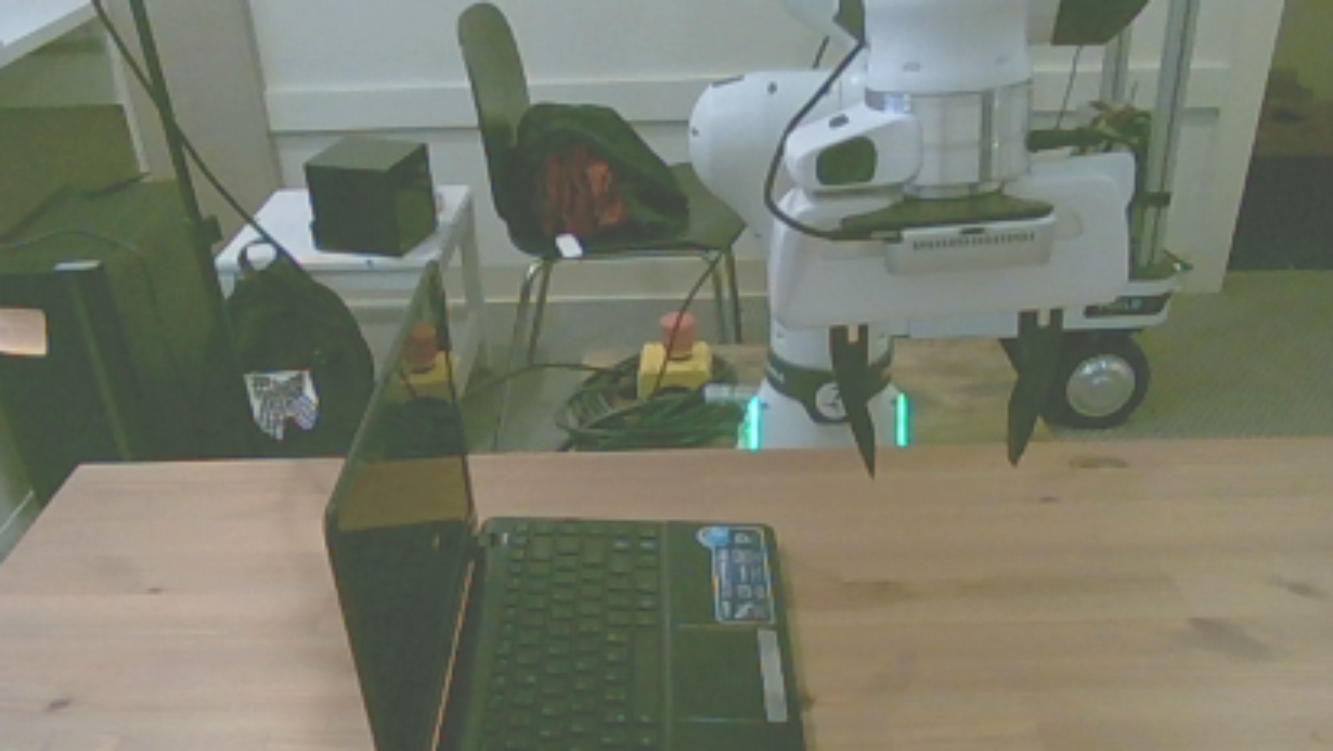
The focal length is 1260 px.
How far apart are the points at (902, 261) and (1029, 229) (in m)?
0.069
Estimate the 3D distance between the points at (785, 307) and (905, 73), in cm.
13.5
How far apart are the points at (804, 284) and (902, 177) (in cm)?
7.8
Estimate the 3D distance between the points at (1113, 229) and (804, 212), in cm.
16.7
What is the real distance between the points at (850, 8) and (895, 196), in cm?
10.5
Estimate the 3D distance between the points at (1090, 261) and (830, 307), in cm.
14.2
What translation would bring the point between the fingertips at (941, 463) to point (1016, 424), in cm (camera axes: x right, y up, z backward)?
3.8, 2.1, 2.4
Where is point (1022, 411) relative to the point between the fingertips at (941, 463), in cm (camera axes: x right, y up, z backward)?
4.1, 2.8, 2.7
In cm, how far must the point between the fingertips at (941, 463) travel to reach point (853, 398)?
7.4
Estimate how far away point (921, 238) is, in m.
0.684
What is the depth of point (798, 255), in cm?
68.3
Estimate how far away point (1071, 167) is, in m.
0.666
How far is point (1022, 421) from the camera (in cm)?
73.6
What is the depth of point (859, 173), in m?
0.651
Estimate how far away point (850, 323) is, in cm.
71.0
